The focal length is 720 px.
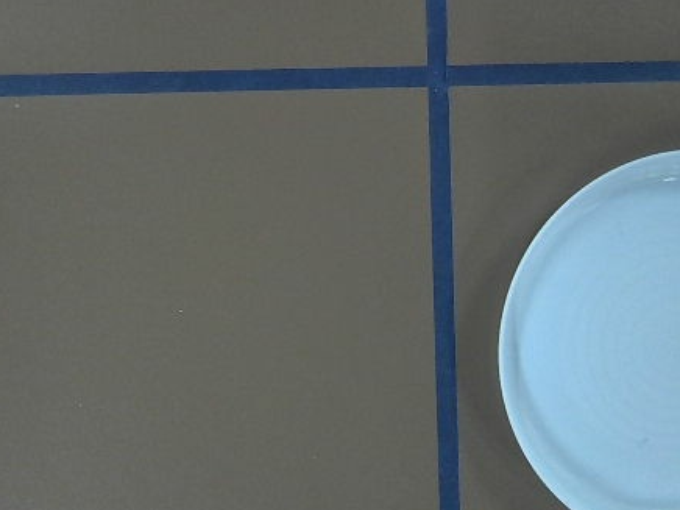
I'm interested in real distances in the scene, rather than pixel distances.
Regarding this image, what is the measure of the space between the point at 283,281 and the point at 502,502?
155 millimetres

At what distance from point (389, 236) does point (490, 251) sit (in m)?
0.050

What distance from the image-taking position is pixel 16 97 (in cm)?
33.5

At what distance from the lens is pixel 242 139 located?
13.50 inches

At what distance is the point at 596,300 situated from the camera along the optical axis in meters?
0.352

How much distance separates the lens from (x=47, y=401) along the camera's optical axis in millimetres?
339

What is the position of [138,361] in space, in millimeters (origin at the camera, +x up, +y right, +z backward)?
(-51, -98, -342)

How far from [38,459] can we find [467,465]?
21.1 centimetres

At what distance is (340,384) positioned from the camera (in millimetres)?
349

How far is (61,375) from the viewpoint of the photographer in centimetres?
33.9

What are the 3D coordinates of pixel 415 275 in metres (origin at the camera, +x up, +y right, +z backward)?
(-0.010, 0.036, -0.350)

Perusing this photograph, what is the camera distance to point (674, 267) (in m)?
0.354

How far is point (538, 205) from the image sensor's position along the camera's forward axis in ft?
1.160

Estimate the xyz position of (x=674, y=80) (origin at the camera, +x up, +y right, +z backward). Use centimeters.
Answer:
(8.6, 16.5, -35.7)

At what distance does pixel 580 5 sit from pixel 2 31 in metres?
0.282

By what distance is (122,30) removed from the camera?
338mm

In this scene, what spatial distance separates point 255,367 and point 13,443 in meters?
0.125

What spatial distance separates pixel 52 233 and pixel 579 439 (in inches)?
10.82
